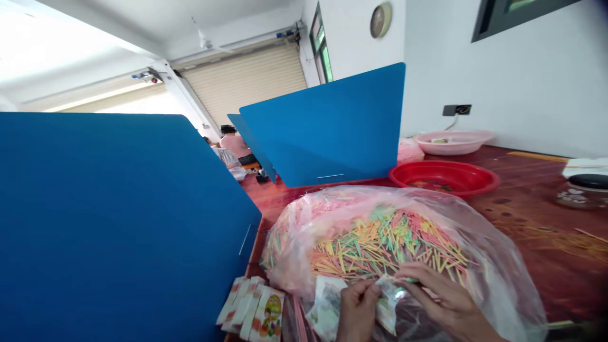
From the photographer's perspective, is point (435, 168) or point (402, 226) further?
point (435, 168)

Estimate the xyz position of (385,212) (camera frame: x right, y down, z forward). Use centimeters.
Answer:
(29.4, 19.0, 50.5)

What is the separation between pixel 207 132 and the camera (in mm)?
5080

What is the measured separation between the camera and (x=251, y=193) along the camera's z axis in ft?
3.40

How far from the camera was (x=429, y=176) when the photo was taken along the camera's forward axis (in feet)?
2.24

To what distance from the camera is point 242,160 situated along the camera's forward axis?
2.49 m

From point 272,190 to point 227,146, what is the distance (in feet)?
5.29

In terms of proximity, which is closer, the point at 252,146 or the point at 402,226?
the point at 402,226

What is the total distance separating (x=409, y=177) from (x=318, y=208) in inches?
19.83

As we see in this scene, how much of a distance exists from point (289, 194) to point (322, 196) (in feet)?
0.94

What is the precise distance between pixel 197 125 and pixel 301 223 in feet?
18.50

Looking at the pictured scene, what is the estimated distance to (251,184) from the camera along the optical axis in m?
1.18

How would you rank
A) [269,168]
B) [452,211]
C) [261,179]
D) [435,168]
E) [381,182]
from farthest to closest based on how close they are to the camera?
[261,179]
[269,168]
[381,182]
[435,168]
[452,211]

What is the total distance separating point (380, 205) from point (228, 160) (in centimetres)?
130.6

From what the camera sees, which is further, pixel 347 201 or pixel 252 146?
pixel 252 146

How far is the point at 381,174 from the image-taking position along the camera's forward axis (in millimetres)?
739

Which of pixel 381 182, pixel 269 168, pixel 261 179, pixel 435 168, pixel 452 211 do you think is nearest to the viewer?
pixel 452 211

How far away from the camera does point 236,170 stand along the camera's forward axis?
49.01 inches

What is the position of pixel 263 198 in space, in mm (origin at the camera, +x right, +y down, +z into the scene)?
(-219, 224, 903)

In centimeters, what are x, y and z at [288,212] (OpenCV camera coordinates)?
(-4.4, 22.0, 58.1)

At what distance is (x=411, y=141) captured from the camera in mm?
946

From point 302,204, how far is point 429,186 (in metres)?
0.59

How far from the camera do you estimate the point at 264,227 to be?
0.66 meters
